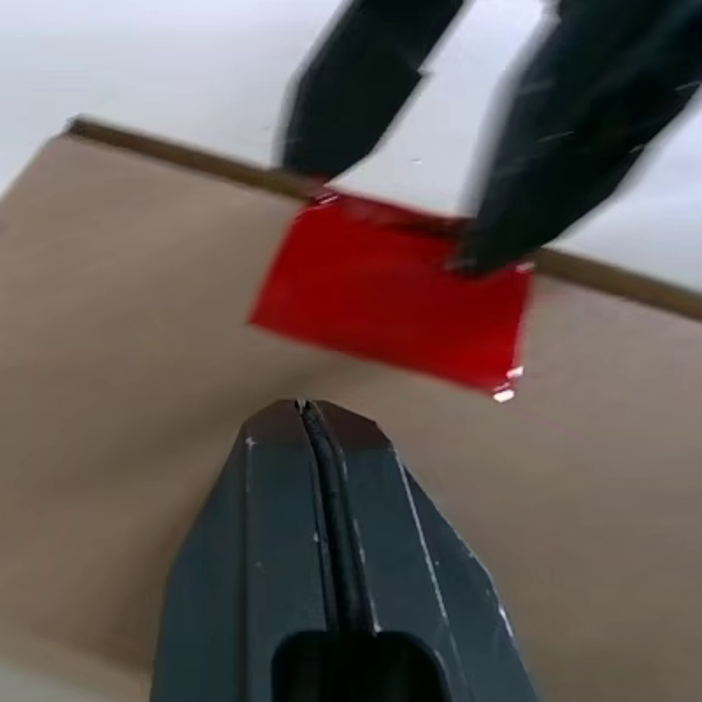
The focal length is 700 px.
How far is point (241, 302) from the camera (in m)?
0.117
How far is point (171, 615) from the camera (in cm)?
6.1
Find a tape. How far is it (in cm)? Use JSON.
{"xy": [395, 288], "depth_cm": 11.6}
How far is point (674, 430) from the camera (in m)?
0.106
